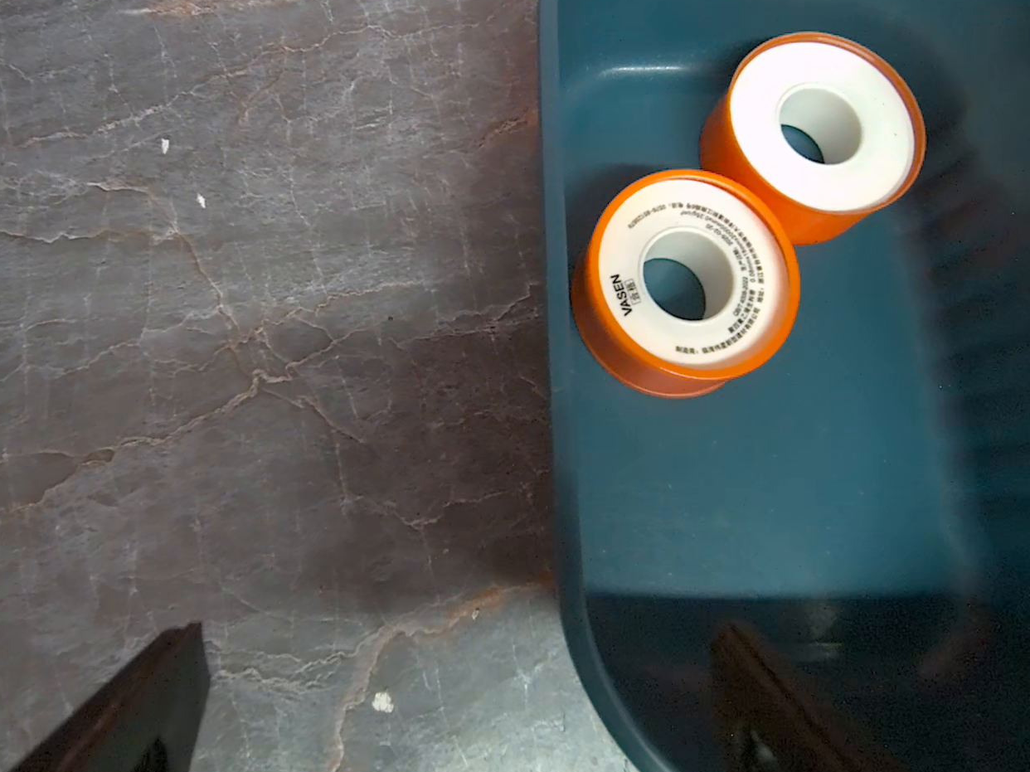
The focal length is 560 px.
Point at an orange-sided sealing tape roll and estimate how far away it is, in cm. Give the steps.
Pixel: (810, 82)
Edge pixels: (738, 67), (895, 199)
Apparent size = √((895 - 738)² + (199 - 67)²) = 205 px
True size ≈ 6.9 cm
Distance = focal length · true size / apparent size = 560 · 6.9 / 205 = 18.8 cm
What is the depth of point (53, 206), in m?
0.22
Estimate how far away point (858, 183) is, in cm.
19.5
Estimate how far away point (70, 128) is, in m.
0.23
